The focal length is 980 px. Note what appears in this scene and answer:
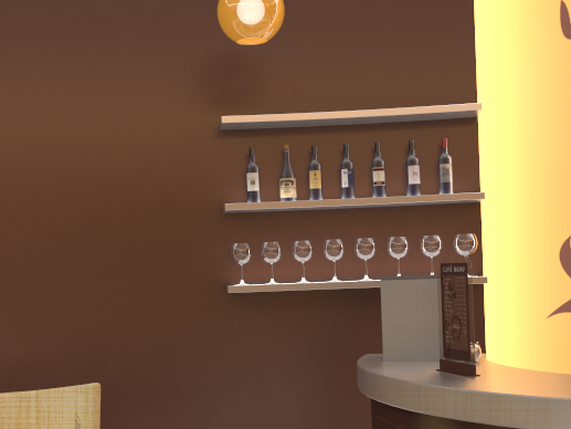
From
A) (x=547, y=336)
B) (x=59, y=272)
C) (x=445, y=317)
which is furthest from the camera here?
(x=547, y=336)

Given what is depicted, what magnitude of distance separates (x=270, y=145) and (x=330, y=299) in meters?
0.89

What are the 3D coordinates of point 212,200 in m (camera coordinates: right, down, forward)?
(-0.39, -0.07, 5.25)

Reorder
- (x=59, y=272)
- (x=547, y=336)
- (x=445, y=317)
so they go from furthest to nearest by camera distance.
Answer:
(x=547, y=336) > (x=59, y=272) > (x=445, y=317)

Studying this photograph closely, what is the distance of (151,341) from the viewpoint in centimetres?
515

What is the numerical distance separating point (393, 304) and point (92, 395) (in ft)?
4.52

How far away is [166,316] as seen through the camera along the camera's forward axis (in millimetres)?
5179

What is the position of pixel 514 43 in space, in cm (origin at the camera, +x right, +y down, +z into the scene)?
(134, -100, 601)

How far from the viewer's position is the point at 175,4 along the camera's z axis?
17.3 feet

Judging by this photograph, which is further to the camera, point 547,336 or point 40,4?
point 547,336

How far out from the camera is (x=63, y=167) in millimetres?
5105

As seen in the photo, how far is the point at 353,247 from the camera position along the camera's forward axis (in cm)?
514

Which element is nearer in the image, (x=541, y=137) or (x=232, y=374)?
(x=232, y=374)

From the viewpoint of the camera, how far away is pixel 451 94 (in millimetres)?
5295

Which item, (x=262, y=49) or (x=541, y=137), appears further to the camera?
(x=541, y=137)

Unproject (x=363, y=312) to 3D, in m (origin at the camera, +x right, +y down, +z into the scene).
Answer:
(0.42, 0.52, 5.27)

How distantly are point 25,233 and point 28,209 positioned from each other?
13 centimetres

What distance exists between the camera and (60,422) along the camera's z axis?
14.0 feet

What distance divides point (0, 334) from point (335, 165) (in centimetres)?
198

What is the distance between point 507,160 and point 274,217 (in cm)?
158

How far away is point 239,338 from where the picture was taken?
17.1 feet

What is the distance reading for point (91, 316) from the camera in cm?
509

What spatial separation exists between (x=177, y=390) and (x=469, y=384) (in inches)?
92.1
